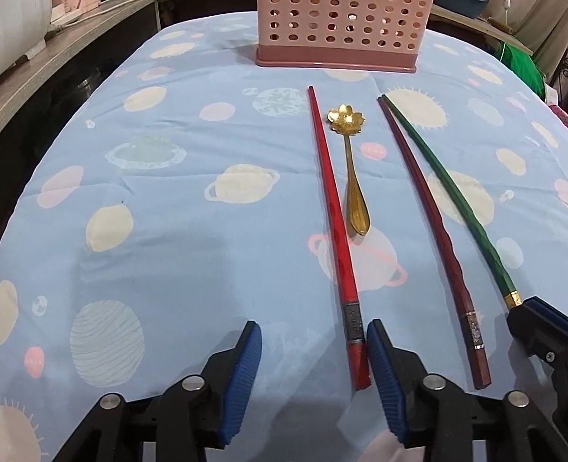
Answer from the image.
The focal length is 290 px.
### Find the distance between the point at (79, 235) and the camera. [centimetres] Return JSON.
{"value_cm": 15.6}

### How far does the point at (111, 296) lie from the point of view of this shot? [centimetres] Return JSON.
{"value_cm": 13.4}

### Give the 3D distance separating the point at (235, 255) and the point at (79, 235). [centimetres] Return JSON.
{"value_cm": 10.9}

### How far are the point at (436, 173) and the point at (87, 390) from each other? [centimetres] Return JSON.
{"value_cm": 25.1}

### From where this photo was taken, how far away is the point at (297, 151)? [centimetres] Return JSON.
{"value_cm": 19.4}

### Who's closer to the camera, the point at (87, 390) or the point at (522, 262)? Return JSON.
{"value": "point at (87, 390)"}

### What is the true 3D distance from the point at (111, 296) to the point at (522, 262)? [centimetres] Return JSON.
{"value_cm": 24.8}

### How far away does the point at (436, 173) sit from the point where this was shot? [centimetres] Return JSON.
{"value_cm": 18.5}

